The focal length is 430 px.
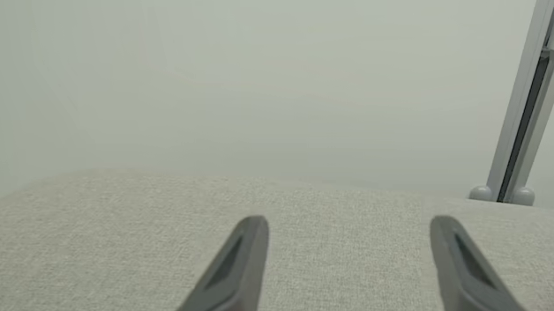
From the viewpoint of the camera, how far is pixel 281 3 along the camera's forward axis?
0.70m

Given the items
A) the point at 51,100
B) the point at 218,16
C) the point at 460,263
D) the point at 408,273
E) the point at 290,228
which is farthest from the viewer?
the point at 51,100

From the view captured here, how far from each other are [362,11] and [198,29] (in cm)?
26.3

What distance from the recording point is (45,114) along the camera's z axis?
85.6cm

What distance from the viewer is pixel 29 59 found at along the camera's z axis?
82.1cm

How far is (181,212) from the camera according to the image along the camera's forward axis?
0.40 meters

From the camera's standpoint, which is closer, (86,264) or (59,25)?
(86,264)

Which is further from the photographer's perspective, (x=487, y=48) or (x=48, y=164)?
(x=48, y=164)

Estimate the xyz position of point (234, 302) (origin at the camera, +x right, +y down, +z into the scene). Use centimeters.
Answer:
(-0.8, 2.8, 8.3)

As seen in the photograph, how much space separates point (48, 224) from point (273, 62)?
44.8cm

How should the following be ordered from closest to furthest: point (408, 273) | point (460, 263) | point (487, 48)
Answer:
1. point (460, 263)
2. point (408, 273)
3. point (487, 48)

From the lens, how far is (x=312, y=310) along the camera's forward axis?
0.27 metres

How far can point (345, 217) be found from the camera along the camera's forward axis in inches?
15.10

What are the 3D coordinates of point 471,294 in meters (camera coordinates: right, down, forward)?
(0.035, 0.025, 0.071)

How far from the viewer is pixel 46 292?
0.975 feet

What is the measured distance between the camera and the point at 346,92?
2.388ft

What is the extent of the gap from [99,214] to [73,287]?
0.11m

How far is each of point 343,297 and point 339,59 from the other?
50.5cm

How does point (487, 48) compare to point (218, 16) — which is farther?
point (218, 16)

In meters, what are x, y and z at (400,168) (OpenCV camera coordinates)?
(0.221, 0.022, 0.757)

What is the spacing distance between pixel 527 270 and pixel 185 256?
0.854ft

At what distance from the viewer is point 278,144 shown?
788 millimetres

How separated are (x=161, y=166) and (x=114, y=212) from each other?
449 mm
